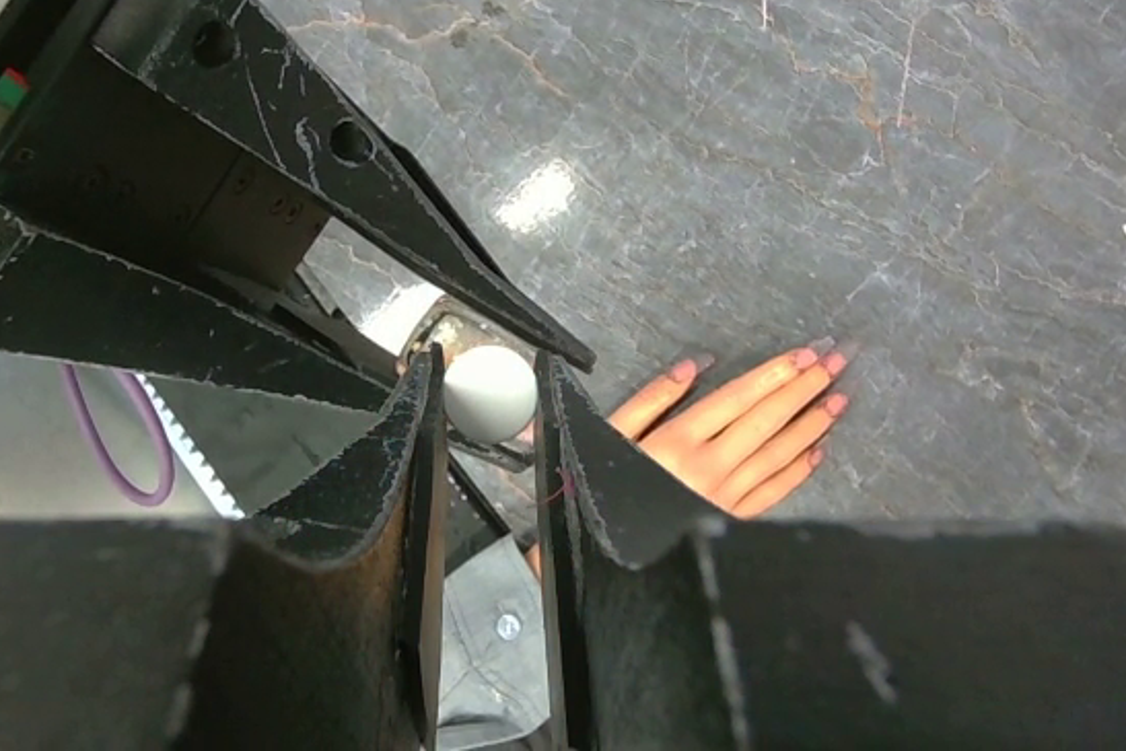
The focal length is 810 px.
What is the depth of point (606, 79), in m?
0.463
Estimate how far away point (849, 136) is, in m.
0.435
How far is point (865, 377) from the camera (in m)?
0.425
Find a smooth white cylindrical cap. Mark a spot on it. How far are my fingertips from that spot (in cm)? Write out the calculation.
Where the fingertips would meet: at (494, 371), depth: about 14.9 cm
Smooth white cylindrical cap: at (488, 381), depth: about 12.6 cm
Ahead = object depth - fingertip depth = 12.6 - 14.9 = -2.3 cm
Right of the fingertips: about -0.1 cm
Down from the fingertips: about -0.2 cm
Total distance = sqrt(ahead^2 + right^2 + down^2) = sqrt((-2.3)^2 + (-0.1)^2 + (-0.2)^2) = 2.3 cm
